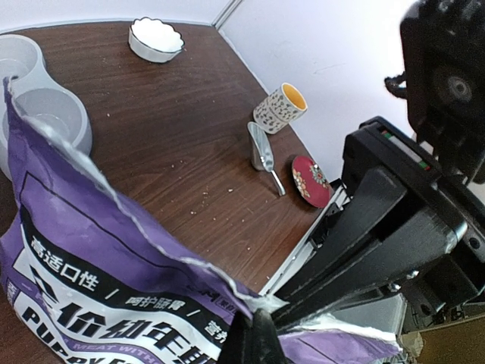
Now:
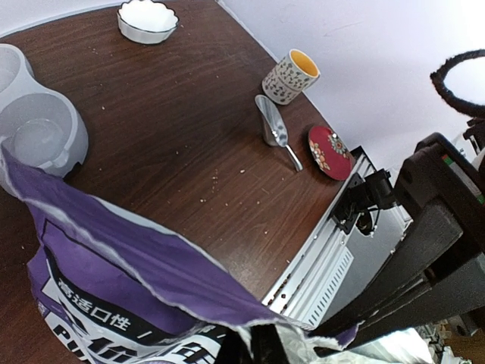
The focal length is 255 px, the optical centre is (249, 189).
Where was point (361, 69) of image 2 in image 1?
[345, 106]
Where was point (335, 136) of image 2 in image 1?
[316, 166]
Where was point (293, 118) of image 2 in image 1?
[279, 147]
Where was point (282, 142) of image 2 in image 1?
[268, 168]
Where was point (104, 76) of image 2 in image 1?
[111, 85]
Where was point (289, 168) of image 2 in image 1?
[273, 193]
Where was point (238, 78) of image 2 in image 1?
[232, 105]
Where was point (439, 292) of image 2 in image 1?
on the gripper
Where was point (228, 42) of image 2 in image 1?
[225, 71]
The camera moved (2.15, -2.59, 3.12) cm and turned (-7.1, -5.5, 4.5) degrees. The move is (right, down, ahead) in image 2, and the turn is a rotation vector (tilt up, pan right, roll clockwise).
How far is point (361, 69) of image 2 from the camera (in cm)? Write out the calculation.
In image 1: (345, 106)
Lens distortion: too large to triangulate
Depth ≈ 60.3 cm
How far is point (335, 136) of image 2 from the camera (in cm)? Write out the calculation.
In image 1: (316, 166)
Lens distortion: too large to triangulate
Depth ≈ 66.3 cm
